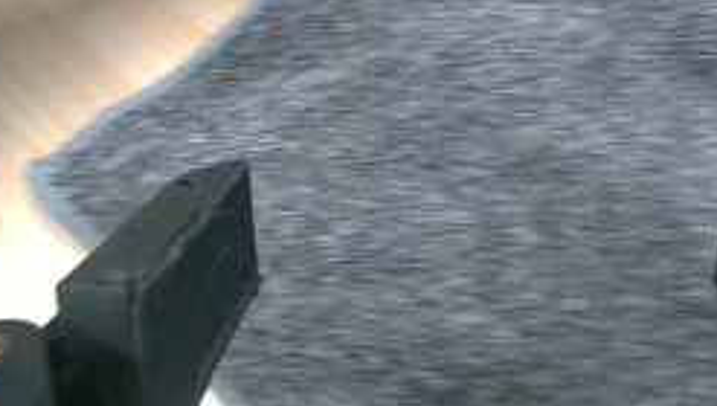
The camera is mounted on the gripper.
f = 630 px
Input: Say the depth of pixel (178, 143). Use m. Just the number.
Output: 0.188
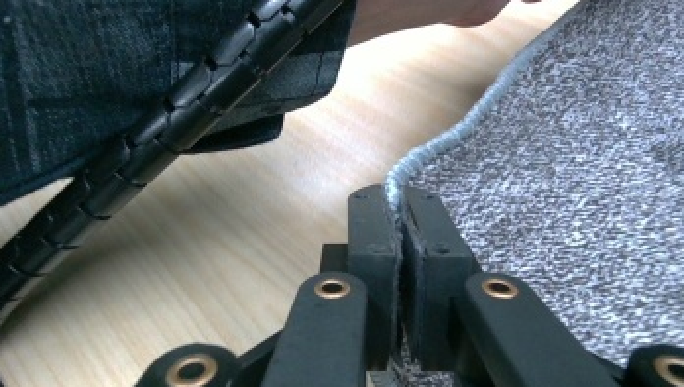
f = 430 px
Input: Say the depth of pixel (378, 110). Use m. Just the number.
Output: 0.198
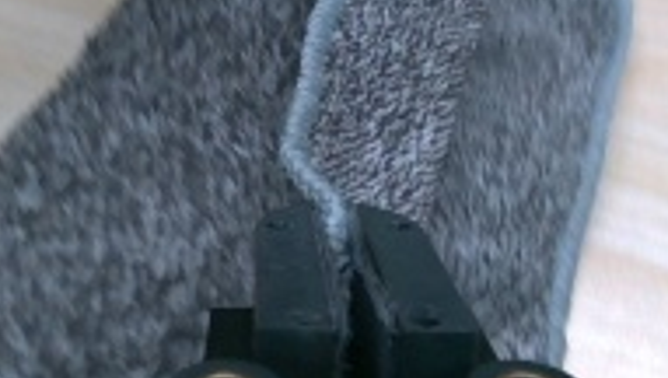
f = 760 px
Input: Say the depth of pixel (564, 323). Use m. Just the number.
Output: 0.154
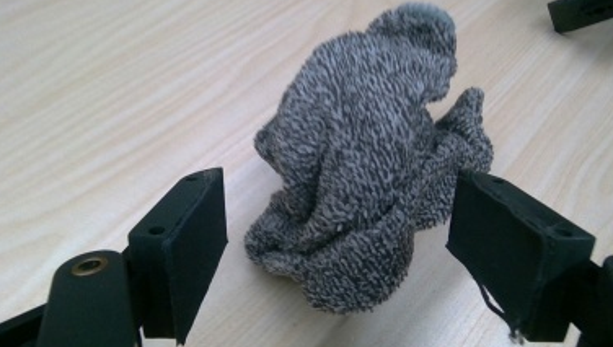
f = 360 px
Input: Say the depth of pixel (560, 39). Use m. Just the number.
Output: 0.252
